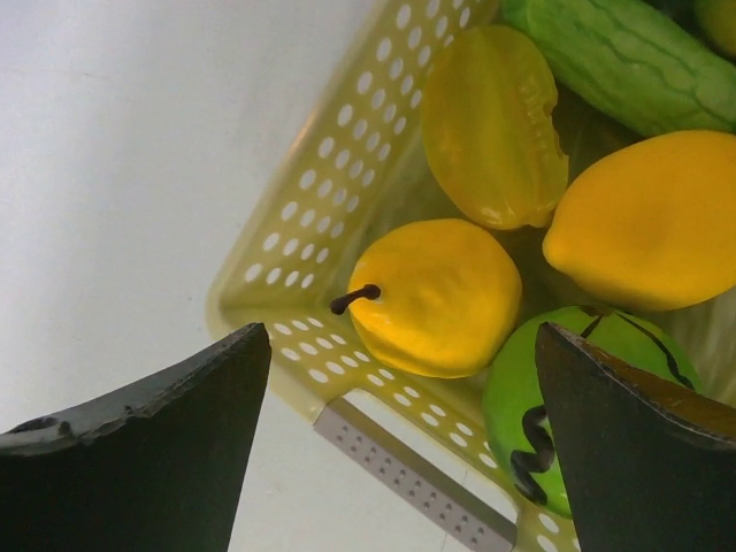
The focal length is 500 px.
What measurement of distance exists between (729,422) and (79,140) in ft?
1.244

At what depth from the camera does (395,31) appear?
0.195m

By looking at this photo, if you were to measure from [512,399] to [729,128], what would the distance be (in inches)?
5.43

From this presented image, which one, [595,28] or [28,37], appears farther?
[28,37]

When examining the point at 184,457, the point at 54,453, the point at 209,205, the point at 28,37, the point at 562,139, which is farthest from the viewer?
the point at 28,37

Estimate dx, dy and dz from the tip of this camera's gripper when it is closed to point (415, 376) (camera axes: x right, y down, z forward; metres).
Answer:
(0.014, 0.033, 0.098)

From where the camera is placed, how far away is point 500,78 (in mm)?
204

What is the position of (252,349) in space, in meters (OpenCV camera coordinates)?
(-0.031, 0.020, 0.137)

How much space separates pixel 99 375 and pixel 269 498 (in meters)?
0.137

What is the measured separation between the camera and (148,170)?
0.319 m

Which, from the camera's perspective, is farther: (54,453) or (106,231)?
(106,231)

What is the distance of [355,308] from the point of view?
7.29 inches

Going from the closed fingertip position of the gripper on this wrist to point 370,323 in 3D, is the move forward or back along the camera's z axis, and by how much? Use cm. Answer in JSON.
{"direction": "forward", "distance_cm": 3.5}

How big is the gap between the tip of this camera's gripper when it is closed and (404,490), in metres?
0.060

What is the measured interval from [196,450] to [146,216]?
0.817 ft

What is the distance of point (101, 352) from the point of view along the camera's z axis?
322 millimetres

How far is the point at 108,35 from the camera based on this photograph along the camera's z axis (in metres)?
0.337

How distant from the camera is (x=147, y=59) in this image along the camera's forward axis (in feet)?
1.065

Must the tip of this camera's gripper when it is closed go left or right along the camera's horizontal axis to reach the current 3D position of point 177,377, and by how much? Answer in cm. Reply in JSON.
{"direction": "left", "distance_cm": 4.9}

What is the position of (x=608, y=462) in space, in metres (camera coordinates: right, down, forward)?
(0.048, 0.037, 0.095)

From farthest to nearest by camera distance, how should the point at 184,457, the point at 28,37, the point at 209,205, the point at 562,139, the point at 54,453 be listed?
the point at 28,37 → the point at 209,205 → the point at 562,139 → the point at 184,457 → the point at 54,453

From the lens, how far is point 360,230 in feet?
0.872

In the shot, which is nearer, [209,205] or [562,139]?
[562,139]

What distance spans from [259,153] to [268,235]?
0.110m

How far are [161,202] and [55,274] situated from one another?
93 millimetres

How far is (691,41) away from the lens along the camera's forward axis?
187 mm

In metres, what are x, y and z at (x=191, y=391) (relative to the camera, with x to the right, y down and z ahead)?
(-0.034, 0.023, 0.099)
